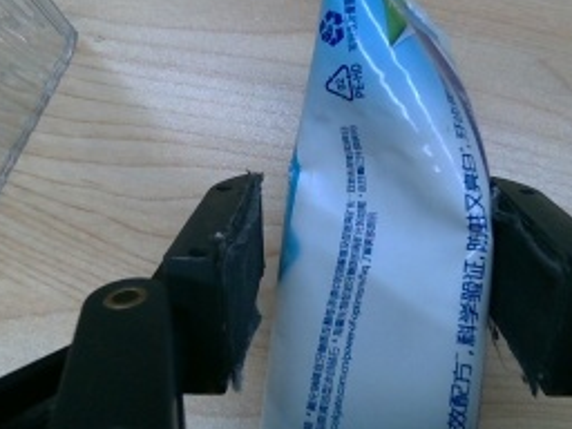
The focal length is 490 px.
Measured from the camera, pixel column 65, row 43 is 0.138 meters away.
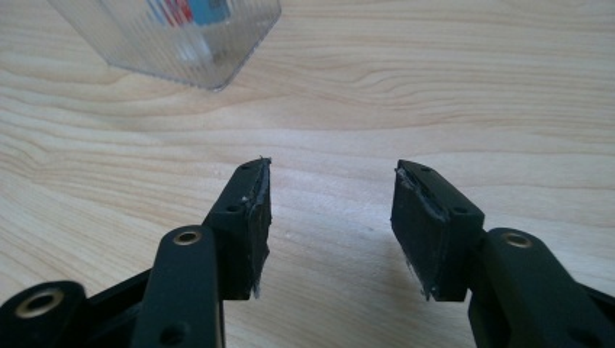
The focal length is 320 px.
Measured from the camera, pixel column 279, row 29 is 0.199 meters away.
